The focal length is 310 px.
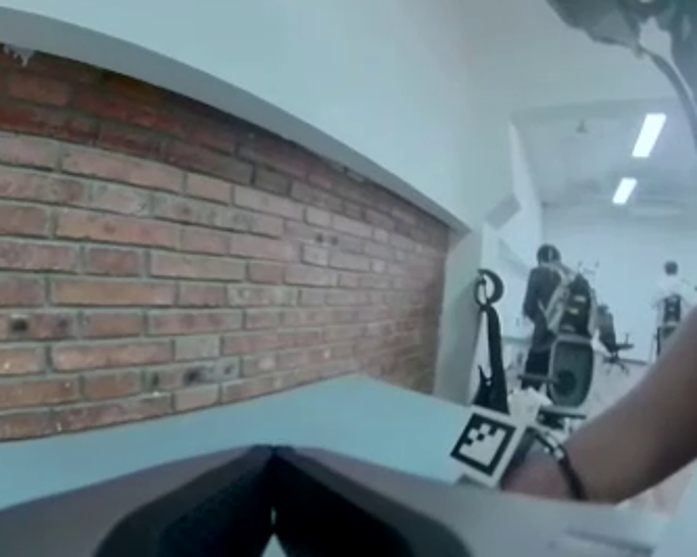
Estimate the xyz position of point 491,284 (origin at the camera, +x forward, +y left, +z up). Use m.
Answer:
(1.615, -0.726, -0.027)

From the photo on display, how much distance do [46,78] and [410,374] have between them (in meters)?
1.633

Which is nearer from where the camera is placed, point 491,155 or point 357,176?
point 357,176

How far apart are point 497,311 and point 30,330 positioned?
1775 millimetres

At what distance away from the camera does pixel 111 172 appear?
43.6 cm

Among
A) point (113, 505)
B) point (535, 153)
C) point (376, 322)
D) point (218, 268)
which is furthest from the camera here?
point (535, 153)

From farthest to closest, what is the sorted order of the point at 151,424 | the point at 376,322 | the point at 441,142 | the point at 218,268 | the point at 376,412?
the point at 441,142, the point at 376,322, the point at 376,412, the point at 218,268, the point at 151,424

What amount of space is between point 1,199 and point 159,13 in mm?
391

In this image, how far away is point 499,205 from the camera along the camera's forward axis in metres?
1.681

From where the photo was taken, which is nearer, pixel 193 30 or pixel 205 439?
pixel 193 30

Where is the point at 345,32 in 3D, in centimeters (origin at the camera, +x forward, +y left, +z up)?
(75.4, -2.4, 66.5)

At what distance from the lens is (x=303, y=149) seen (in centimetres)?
83.4

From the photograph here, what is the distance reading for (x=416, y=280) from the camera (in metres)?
1.478

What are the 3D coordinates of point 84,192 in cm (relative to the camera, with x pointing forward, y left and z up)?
(40.0, 42.8, 15.2)

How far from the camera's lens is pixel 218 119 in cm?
60.9

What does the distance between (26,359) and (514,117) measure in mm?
2305

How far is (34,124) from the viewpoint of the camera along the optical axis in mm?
318

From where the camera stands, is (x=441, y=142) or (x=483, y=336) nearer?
(x=441, y=142)

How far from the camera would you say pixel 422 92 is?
3.804 ft

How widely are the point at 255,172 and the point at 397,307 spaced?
0.843 m

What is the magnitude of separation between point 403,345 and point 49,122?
55.51 inches

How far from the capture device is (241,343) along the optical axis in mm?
692

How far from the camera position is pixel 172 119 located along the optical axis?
1.715 feet
